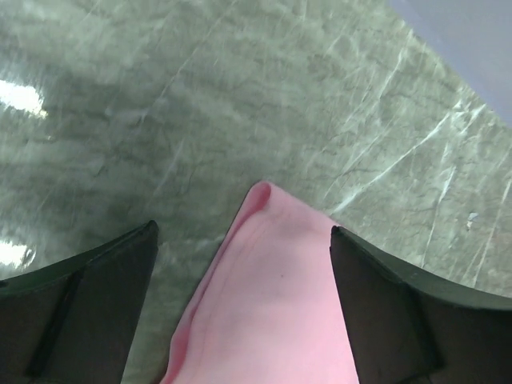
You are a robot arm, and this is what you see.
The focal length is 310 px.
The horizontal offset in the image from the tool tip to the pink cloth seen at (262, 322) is 1 centimetre to the right.
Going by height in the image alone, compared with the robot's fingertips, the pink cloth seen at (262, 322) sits lower.
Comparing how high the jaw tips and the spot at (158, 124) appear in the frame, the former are lower.
